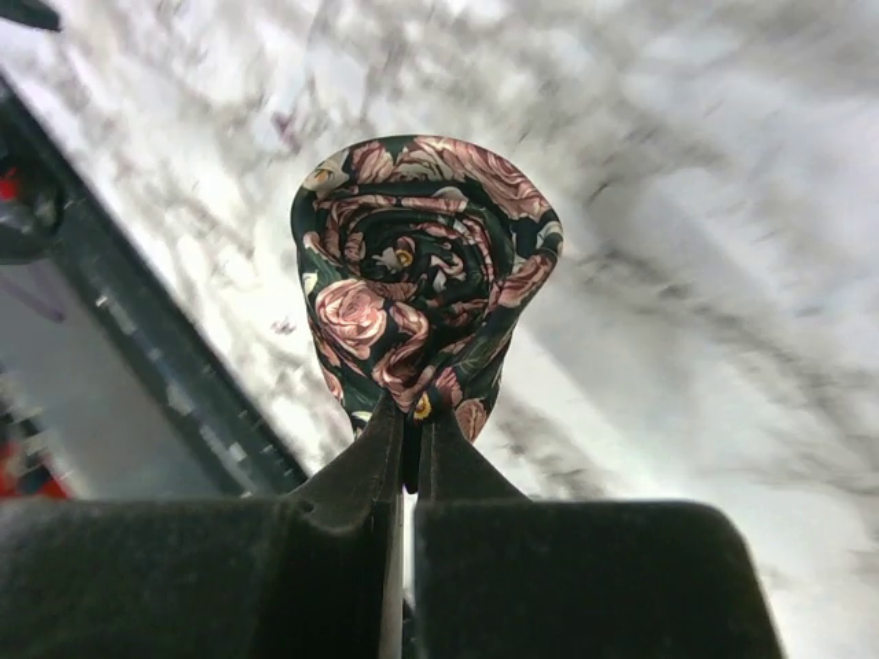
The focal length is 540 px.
To pick up the fabric at (429, 240), how wide is it across?
approximately 5.7 cm

Estimate the camera's range to the fabric at (429, 240).
approximately 14.3 cm

